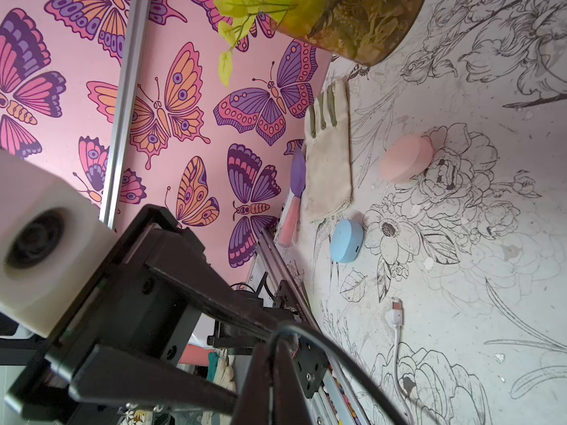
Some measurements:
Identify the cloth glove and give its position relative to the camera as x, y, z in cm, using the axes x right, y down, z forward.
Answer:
(10.3, -6.5, 47.3)
